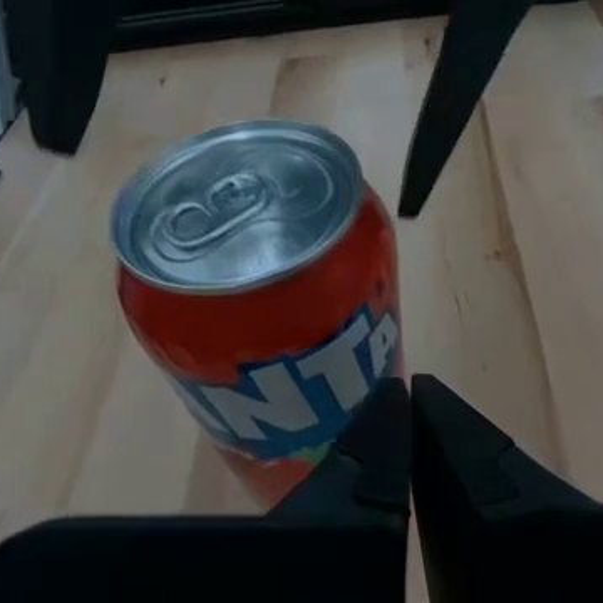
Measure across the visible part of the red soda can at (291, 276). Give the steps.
Actual size ≈ 5.7 cm
Edges: (163, 368), (384, 211)
Size in the image = √((384 − 163)² + (368 − 211)²) = 271 px
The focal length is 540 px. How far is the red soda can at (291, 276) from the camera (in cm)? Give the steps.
Distance = focal length × actual size ÷ size in the image = 540 × 5.7 ÷ 271 = 11.4 cm
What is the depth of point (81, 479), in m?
0.212
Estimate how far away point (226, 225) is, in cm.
10.8
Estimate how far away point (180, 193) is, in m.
0.115
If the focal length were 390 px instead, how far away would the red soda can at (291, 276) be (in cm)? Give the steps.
Distance = focal length × actual size ÷ size in the image = 390 × 5.7 ÷ 271 = 8.2 cm
